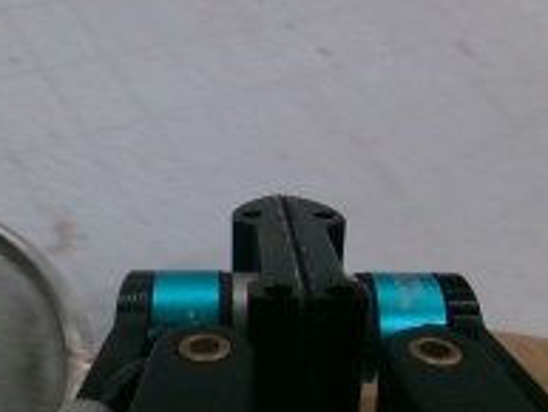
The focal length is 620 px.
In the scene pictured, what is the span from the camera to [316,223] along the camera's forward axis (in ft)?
0.30

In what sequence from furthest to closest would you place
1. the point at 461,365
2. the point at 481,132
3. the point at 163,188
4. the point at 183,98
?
the point at 481,132 > the point at 183,98 > the point at 163,188 > the point at 461,365

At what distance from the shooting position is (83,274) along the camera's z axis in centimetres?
13.1

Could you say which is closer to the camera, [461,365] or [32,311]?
[461,365]

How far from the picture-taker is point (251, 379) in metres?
0.06

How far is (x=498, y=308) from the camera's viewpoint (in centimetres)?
18.0

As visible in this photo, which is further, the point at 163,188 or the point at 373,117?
the point at 373,117

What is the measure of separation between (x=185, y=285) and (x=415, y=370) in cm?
3.1

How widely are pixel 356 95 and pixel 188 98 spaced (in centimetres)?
6.2

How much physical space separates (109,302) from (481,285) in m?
0.11

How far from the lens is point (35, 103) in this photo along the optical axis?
152 millimetres

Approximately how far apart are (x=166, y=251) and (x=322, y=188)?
5.4 cm

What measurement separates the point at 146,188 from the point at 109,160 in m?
0.01

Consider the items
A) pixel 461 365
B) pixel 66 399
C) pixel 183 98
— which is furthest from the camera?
pixel 183 98

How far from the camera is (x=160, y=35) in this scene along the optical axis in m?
0.19

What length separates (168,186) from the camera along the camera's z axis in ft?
0.51

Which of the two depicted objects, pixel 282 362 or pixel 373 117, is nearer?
pixel 282 362

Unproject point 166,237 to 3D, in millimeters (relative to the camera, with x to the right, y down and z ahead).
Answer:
(-26, 7, 145)

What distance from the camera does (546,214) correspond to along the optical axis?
0.710ft

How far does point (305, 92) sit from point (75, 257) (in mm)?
99

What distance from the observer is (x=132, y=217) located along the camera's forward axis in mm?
145

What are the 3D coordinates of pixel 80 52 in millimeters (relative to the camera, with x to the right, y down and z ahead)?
(-54, -43, 169)

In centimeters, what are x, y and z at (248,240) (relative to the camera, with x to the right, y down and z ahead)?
(-0.4, 0.5, 9.1)
